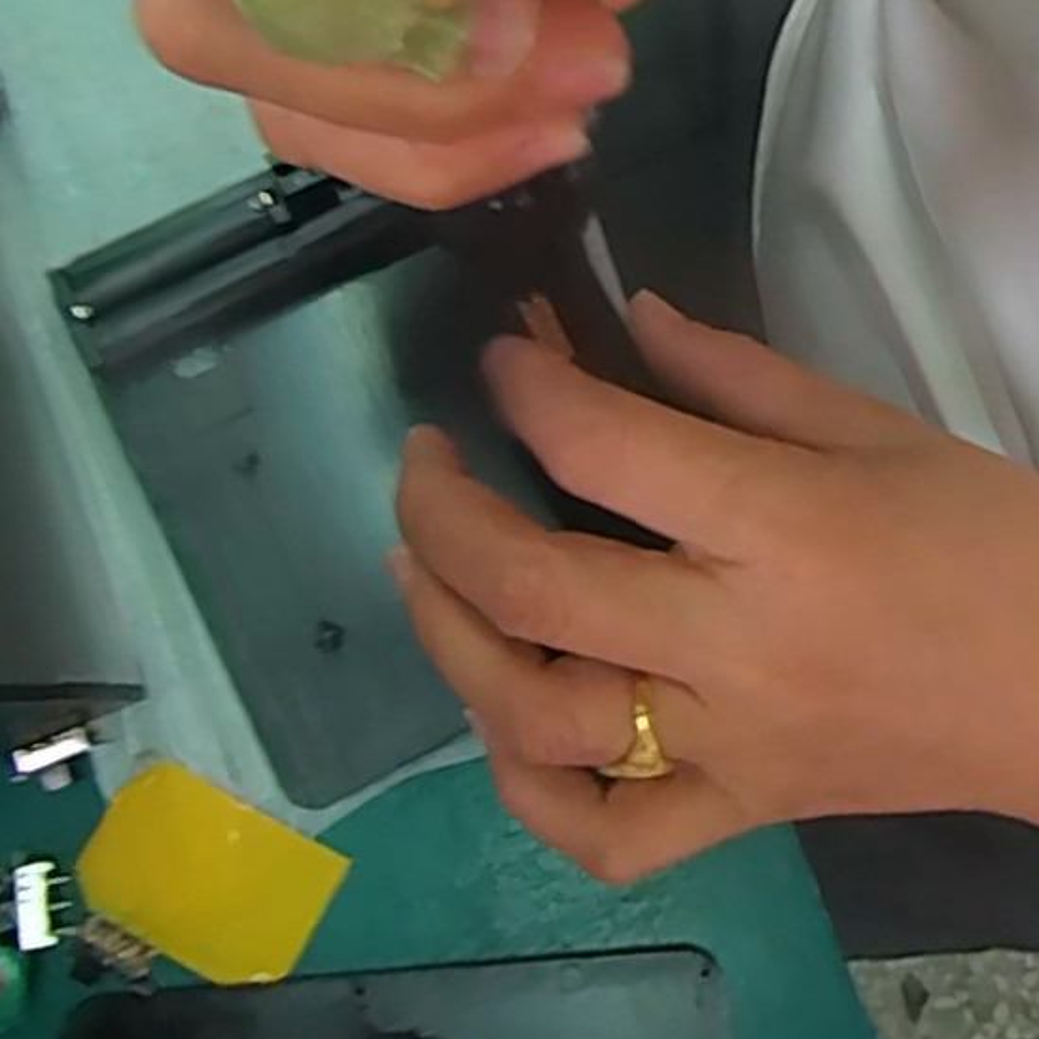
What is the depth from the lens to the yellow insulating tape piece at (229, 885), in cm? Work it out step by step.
Edges: (100, 820), (310, 937)
Actual size parallel to the image plane ≈ 4.9 cm
Apparent size = sqrt((310 - 100)^2 + (937 - 820)^2) = 240 px
Focal length ≈ 1100 px
Depth = focal length * actual size / apparent size = 1100 * 4.9 / 240 = 22.5 cm
